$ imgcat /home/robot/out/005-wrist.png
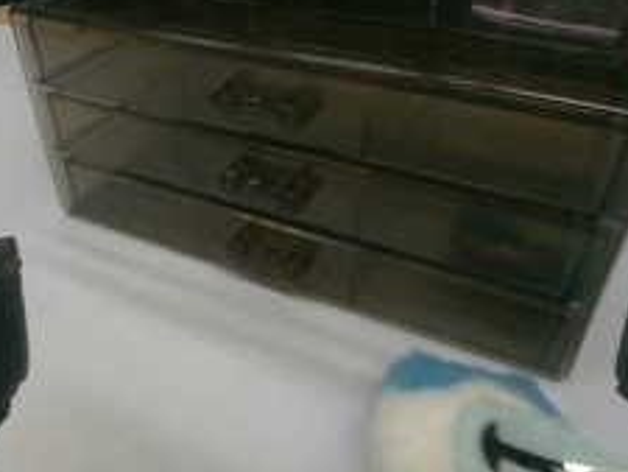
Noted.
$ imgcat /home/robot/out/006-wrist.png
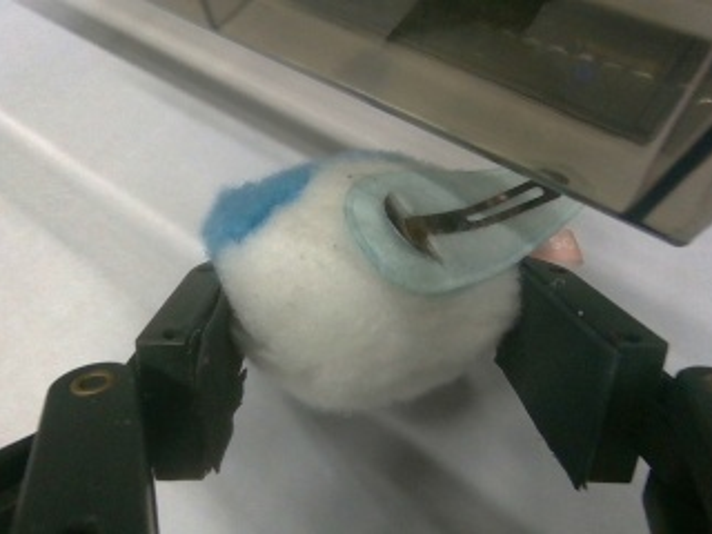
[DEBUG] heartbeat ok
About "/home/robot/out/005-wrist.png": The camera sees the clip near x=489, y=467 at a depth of 16.2 centimeters.
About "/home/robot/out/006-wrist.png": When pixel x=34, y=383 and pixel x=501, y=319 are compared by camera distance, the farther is pixel x=34, y=383.
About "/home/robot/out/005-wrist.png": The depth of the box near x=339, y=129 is 20.4 centimeters.
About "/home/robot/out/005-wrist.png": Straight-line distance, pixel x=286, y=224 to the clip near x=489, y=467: 11.4 centimeters.
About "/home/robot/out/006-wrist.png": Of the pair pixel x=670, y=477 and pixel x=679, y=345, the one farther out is pixel x=679, y=345.
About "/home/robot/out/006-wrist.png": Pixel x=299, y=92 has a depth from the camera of 16.5 centimeters.
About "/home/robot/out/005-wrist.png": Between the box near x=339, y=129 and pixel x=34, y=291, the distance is 15.0 centimeters.
